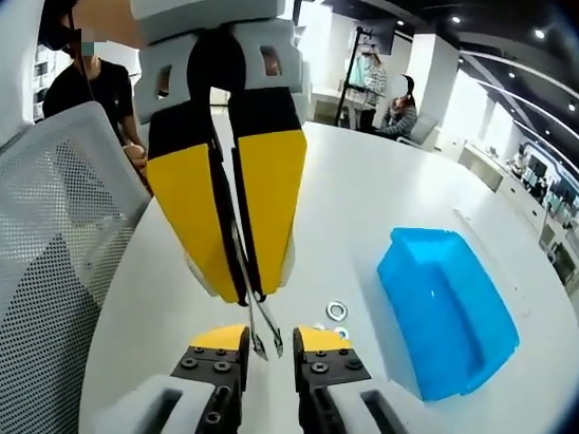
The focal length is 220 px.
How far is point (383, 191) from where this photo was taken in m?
0.380

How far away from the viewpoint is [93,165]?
16.9cm

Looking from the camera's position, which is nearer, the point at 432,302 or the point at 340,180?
the point at 432,302

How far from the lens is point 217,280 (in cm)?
5.9

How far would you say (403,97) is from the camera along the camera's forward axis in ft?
5.635

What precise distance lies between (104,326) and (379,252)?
290 mm

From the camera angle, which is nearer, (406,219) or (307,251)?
(307,251)

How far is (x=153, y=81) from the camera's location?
0.068 m

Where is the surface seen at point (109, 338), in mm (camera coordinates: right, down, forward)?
(-138, 93, 111)

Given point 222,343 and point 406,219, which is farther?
point 406,219

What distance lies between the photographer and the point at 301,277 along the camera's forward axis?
20.2 centimetres

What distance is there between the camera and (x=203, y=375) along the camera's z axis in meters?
0.057

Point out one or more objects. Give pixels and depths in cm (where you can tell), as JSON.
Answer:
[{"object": "washers", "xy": [335, 308], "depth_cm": 18.0}, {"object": "tweezers", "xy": [257, 342]}]

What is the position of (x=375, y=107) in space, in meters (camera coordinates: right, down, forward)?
(0.950, -1.194, 2.096)

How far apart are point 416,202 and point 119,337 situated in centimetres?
47.4

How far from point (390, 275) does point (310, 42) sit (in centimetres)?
408.3

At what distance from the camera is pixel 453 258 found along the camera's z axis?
0.221 m

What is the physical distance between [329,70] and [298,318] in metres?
4.106
